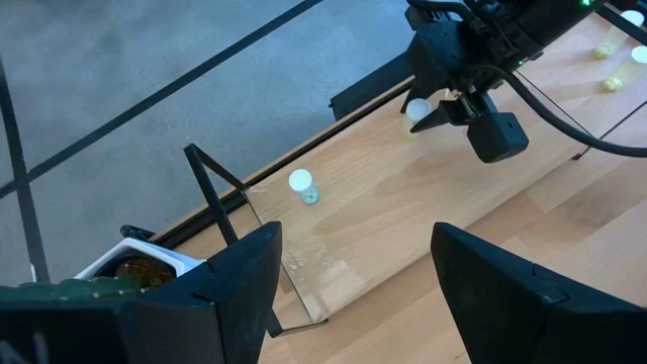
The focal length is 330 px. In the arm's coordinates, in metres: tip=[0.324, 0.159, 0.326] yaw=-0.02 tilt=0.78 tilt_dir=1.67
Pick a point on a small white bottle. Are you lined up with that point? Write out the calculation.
Small white bottle: at (419, 106)
Spot straight below the gripper: (367, 310)
Gap right in the image ≈ 0.072 m
Gap up in the image ≈ 0.211 m
Image right, in the arm's axes = (cos(yaw), sin(yaw)) = (cos(-0.02), sin(-0.02)) = (1.000, -0.020)
Image up, in the arm's axes = (-sin(yaw), cos(yaw)) = (0.020, 1.000)
Move = gap right × image right + gap up × image up = 0.072 × (1.000, -0.020) + 0.211 × (0.020, 1.000) = (0.076, 0.210) m
Goal = tip + move = (0.324, 0.159) + (0.076, 0.210) = (0.400, 0.369) m
Length of the move = √(0.076² + 0.210²) = 0.223 m
Lined up (within 0.02 m)? 0.223 ≥ 0.02, so no
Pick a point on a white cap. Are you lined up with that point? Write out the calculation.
White cap: at (299, 181)
Spot straight below the gripper: (367, 310)
Gap right in the image ≈ -0.069 m
Gap up in the image ≈ 0.132 m
Image right, in the arm's axes = (cos(yaw), sin(yaw)) = (cos(-0.02), sin(-0.02)) = (1.000, -0.020)
Image up, in the arm's axes = (-sin(yaw), cos(yaw)) = (0.020, 1.000)
Move = gap right × image right + gap up × image up = -0.069 × (1.000, -0.020) + 0.132 × (0.020, 1.000) = (-0.066, 0.133) m
Goal = tip + move = (0.324, 0.159) + (-0.066, 0.133) = (0.258, 0.292) m
Length of the move = √((-0.066)² + 0.133²) = 0.148 m
Lined up (within 0.02 m)? 0.148 ≥ 0.02, so no
